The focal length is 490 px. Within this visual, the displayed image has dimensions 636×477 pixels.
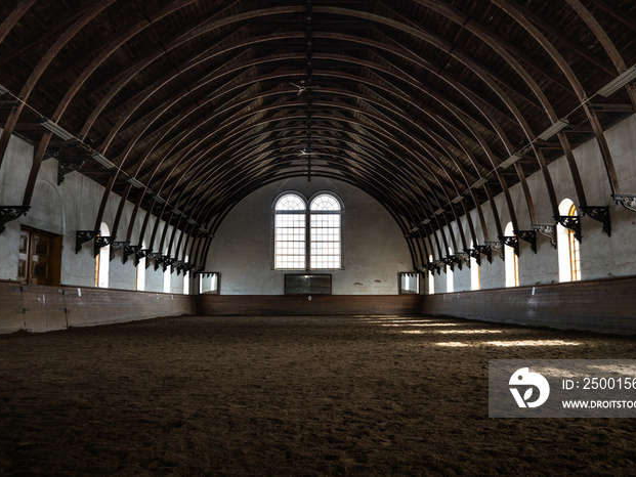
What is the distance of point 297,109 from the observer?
2391 cm

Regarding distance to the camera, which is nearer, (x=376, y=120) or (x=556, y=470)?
(x=556, y=470)

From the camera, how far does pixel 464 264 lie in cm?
2560

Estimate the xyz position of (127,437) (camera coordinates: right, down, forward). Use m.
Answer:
(-1.19, 1.24, 3.10)

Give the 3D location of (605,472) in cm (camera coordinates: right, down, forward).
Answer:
(145, 118, 245)

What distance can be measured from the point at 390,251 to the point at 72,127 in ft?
78.8

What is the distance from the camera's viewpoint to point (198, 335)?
1183cm

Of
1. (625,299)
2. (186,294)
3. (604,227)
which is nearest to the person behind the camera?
(625,299)

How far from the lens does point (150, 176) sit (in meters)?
19.6

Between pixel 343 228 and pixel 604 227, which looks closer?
pixel 604 227

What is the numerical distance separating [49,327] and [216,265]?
22799 mm

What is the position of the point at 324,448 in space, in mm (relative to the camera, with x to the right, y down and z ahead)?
(37, 1229, 2879)

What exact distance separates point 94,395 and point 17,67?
1106 centimetres

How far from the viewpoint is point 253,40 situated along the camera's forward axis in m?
14.6

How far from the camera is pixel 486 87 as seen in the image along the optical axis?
15.5 m

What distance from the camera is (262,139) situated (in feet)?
85.3

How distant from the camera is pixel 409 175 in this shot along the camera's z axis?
25.7 m

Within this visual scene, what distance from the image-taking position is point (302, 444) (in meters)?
2.95

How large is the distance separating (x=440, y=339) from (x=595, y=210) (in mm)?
6247

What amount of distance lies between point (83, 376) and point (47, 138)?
32.5ft

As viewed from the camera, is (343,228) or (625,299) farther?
(343,228)

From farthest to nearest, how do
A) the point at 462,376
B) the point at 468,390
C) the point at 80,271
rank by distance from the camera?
the point at 80,271 > the point at 462,376 > the point at 468,390

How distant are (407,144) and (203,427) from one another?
20.4 metres
